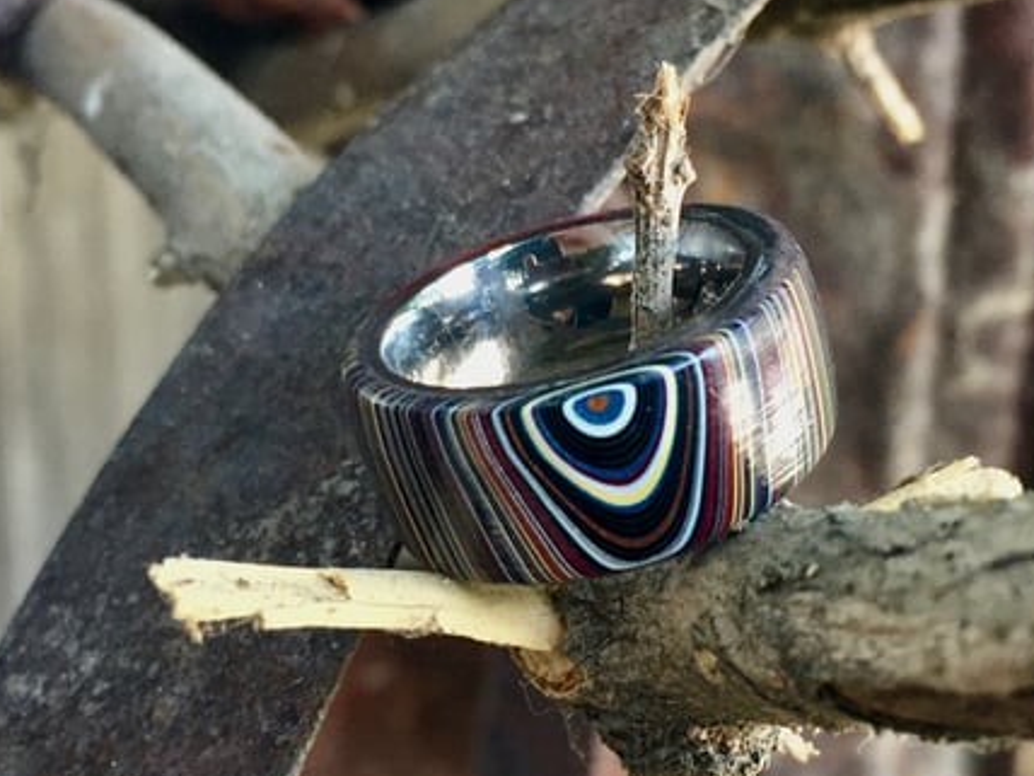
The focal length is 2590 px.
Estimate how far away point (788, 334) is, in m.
0.127
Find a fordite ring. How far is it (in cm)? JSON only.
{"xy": [593, 409], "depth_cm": 12.0}
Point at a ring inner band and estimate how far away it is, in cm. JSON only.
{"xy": [552, 305], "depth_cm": 13.9}
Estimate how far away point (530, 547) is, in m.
0.125
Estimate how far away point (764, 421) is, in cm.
12.5
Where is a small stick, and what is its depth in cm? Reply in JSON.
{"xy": [353, 600], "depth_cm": 12.5}
